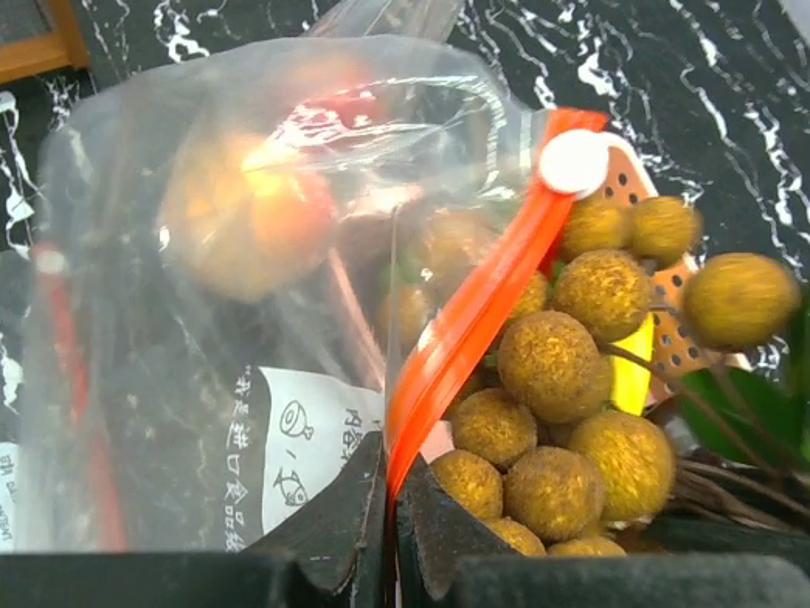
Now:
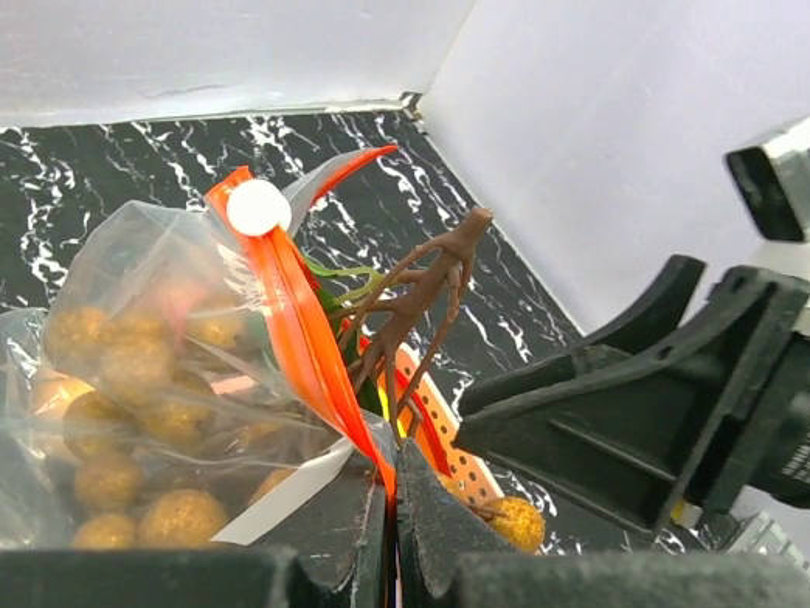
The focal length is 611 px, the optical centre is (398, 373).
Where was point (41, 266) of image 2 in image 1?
[178, 46]
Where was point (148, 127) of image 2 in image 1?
out of view
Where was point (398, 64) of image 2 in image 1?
out of view
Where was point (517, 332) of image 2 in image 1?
[770, 126]
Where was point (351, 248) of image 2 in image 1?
[551, 10]
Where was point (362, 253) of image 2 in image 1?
[565, 16]
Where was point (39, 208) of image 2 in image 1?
out of view
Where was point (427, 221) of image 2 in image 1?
out of view
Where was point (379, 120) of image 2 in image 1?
out of view
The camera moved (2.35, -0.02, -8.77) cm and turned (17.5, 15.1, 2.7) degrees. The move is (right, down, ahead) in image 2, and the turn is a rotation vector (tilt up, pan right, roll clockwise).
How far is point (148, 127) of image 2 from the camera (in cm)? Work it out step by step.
Match in image 1: out of view, so can't triangulate
Estimated depth ≈ 64.4 cm
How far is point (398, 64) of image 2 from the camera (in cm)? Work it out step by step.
Match in image 1: out of view, so can't triangulate
Estimated depth ≈ 84.1 cm
